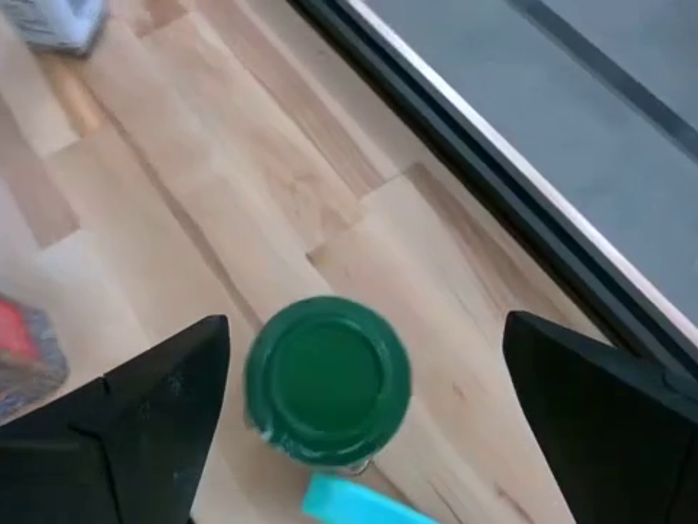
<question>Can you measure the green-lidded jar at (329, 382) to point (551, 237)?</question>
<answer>Measured in 3D, the distance from the green-lidded jar at (329, 382) to point (551, 237) is 166mm.</answer>
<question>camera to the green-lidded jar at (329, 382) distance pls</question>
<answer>The green-lidded jar at (329, 382) is at a depth of 123mm.</answer>
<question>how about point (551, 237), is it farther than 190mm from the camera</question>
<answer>yes</answer>
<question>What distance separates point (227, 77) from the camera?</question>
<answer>From the lens, point (227, 77) is about 291mm away.</answer>
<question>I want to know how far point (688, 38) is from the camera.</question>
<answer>Seen from the camera, point (688, 38) lies at a depth of 1512mm.</answer>
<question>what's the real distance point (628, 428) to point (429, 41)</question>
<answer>Point (628, 428) and point (429, 41) are 1500mm apart.</answer>
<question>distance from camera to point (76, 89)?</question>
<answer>The range from the camera to point (76, 89) is 282mm.</answer>
